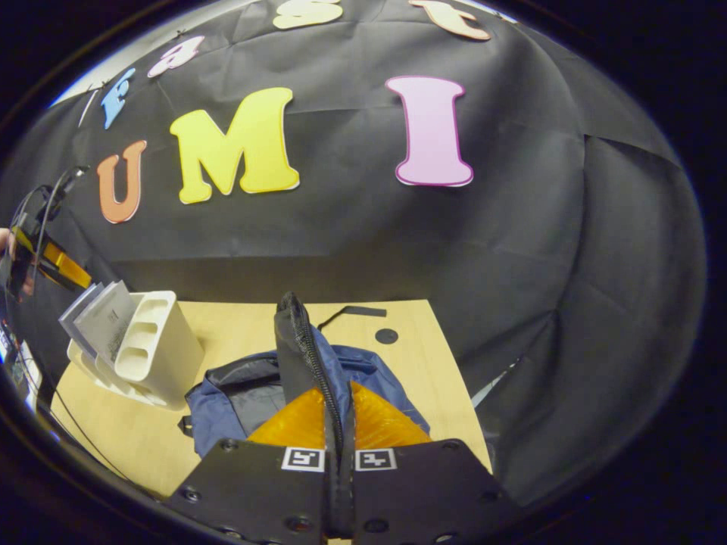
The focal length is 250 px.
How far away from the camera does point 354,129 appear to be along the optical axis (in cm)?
45.5

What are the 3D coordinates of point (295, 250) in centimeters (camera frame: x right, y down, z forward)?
(-16.7, -6.4, 60.5)

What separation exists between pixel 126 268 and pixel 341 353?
0.897m

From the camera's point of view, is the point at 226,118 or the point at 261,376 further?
the point at 226,118

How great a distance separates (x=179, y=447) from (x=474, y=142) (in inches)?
36.76

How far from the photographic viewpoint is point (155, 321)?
0.368 metres

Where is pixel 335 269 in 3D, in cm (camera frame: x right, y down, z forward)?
(-7.0, -0.9, 63.6)

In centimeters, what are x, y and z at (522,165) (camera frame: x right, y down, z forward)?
(38.0, -29.6, 45.2)

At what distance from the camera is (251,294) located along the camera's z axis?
0.686 m

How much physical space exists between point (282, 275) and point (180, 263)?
0.349 metres

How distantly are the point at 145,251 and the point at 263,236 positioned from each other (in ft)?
1.565

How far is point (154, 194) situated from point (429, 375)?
919 mm

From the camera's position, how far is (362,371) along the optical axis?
1.407ft

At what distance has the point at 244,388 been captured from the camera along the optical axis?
363 mm

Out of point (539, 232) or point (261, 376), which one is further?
point (539, 232)

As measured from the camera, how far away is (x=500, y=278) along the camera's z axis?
0.590 metres

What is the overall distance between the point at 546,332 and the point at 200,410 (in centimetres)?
90.6

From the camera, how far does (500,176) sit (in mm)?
475

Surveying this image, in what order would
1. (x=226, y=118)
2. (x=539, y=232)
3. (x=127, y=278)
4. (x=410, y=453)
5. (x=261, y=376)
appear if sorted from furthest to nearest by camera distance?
(x=127, y=278) → (x=539, y=232) → (x=226, y=118) → (x=261, y=376) → (x=410, y=453)

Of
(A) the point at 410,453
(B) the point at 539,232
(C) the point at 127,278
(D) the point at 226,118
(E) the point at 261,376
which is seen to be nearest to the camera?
(A) the point at 410,453

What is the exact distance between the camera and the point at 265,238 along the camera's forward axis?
59.1 cm

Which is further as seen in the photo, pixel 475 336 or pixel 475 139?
pixel 475 336

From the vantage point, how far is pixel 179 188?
0.516m
